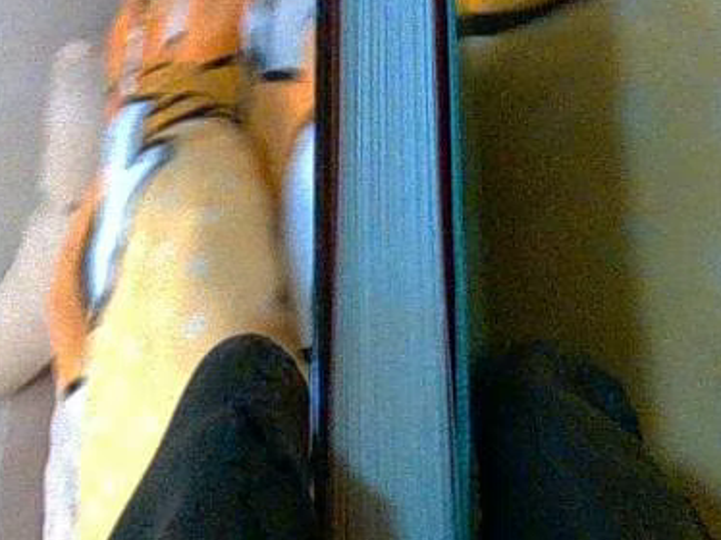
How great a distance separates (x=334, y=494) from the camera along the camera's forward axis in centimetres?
7.6

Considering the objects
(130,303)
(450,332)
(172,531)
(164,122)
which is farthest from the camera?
(164,122)

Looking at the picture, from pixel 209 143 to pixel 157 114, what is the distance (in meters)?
0.042

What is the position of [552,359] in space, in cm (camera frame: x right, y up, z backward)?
(2.0, -1.0, -8.4)

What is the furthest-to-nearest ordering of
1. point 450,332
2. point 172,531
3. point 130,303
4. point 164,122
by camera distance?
1. point 164,122
2. point 130,303
3. point 450,332
4. point 172,531

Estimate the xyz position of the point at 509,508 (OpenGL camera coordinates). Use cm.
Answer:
(1.4, -2.3, -7.4)

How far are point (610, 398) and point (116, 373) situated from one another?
0.785 feet

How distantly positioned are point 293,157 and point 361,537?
24.6 centimetres

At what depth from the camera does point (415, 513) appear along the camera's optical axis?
2.98 inches

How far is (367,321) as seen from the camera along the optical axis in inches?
3.26

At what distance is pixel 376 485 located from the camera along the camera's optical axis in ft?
0.250

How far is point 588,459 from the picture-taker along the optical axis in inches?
2.76

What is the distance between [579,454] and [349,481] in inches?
0.86

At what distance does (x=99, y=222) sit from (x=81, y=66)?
0.786 metres

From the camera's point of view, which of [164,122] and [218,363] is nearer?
[218,363]

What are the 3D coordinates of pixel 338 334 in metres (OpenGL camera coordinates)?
(-0.002, -0.007, -0.082)

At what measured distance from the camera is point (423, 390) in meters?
0.080

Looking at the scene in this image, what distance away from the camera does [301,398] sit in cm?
8.2

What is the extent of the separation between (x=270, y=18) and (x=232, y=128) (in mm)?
62

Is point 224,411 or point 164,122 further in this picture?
point 164,122

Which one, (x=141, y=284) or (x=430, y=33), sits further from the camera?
(x=141, y=284)

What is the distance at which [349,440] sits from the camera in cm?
7.8

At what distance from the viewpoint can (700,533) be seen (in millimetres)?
66
